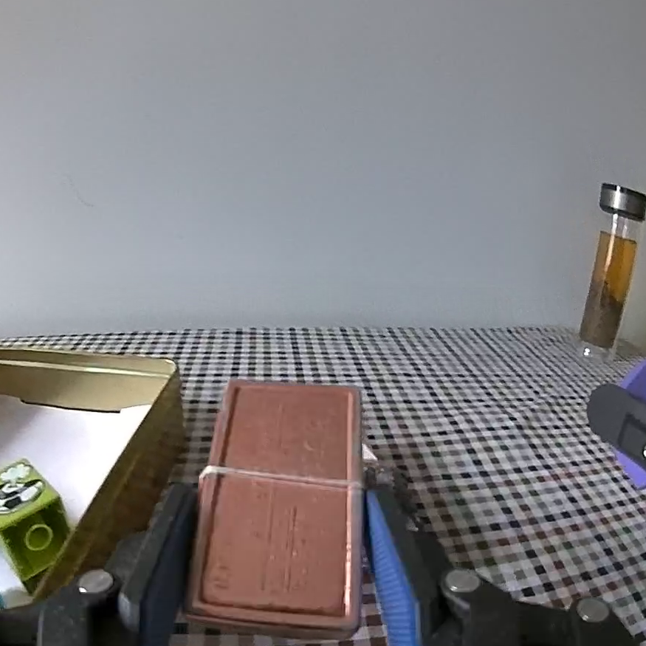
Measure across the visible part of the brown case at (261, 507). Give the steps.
Actual span ≈ 4.1 cm
Edge pixels: (199, 504), (362, 514)
Span in pixels = √((362 - 199)² + (514 - 504)²) = 163 px
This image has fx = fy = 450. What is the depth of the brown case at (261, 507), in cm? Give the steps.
Distance = focal length · actual span / span in pixels = 450 · 4.1 / 163 = 11.3 cm
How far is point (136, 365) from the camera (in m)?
0.278
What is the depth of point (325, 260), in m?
0.464
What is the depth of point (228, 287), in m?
0.466
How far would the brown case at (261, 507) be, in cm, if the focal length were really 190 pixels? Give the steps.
Distance = focal length · actual span / span in pixels = 190 · 4.1 / 163 = 4.8 cm
